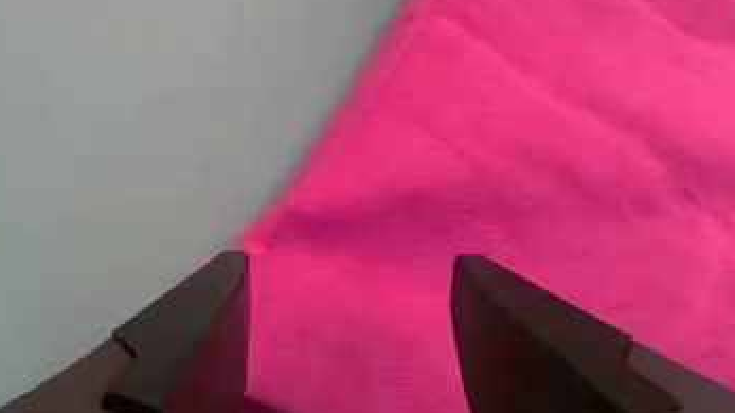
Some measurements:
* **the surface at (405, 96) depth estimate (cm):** 19.4
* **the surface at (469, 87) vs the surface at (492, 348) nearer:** surface at (492, 348)
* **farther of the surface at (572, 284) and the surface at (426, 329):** surface at (572, 284)
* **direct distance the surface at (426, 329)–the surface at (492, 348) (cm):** 7.4
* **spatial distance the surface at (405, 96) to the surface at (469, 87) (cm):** 2.1
